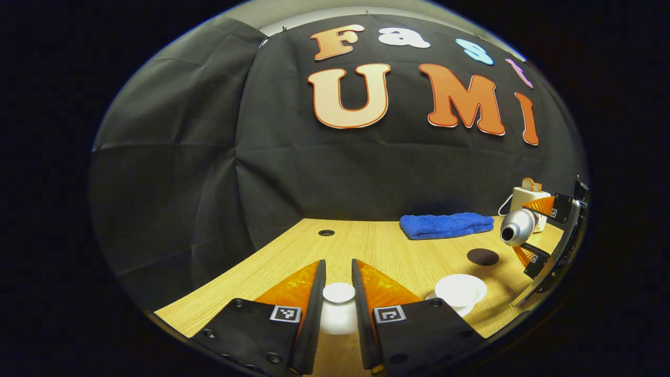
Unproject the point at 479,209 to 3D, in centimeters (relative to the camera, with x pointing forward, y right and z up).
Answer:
(51.6, 61.2, -8.0)

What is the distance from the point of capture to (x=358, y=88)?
0.50 m

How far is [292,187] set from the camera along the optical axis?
0.66m

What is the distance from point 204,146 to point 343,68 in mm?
611

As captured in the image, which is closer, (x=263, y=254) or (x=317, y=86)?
(x=263, y=254)

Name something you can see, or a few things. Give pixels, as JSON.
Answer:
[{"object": "single white teacup", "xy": [460, 289]}]

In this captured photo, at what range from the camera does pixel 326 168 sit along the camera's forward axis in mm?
615

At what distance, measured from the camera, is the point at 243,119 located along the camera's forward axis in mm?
566

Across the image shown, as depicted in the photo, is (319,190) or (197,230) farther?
(319,190)

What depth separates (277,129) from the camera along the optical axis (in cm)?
59.5

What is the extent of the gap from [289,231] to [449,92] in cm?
83.8

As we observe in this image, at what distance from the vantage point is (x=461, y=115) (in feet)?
1.35

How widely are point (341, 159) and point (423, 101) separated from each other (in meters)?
0.40

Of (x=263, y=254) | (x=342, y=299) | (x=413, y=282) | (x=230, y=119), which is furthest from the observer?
(x=230, y=119)

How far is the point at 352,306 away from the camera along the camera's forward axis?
0.08 metres

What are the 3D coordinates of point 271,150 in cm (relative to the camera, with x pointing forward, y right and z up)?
(61.0, -25.5, 19.2)

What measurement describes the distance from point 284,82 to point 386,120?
462 mm

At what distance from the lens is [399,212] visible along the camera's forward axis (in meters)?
0.62
